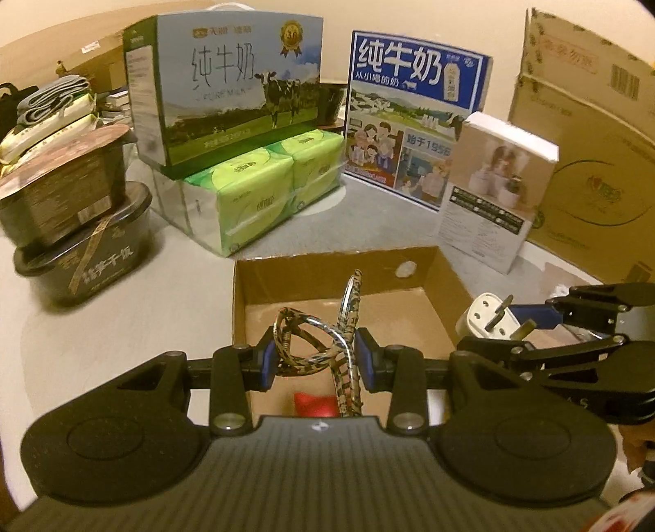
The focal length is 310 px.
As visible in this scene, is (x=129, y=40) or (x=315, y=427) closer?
(x=315, y=427)

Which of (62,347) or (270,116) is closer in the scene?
(62,347)

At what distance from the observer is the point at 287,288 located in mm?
306

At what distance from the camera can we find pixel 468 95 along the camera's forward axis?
14.08 inches

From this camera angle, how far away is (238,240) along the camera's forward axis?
366 mm

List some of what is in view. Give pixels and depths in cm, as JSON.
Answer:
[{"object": "white product box", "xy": [495, 192], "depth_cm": 33.8}, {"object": "blue milk carton", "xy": [414, 111], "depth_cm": 42.3}, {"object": "cow-print milk carton", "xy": [229, 78], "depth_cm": 31.0}, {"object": "open cardboard tray", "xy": [446, 282], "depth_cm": 29.9}]

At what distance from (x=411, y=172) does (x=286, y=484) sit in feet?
1.660

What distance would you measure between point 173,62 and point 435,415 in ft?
1.385

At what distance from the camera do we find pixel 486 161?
32.7 cm

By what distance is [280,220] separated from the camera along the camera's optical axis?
42.3 centimetres

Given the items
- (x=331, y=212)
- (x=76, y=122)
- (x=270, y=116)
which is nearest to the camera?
(x=270, y=116)

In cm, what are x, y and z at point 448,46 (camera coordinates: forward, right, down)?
(33.2, 18.5, -30.7)

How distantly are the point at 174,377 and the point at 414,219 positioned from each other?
0.444 metres

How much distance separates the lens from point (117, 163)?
27.7 cm

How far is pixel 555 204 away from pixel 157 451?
55.9 cm

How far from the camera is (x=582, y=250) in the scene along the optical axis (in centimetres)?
38.7

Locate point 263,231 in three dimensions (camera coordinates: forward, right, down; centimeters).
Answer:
(40.0, -7.4, -3.9)

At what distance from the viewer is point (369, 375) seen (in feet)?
0.341
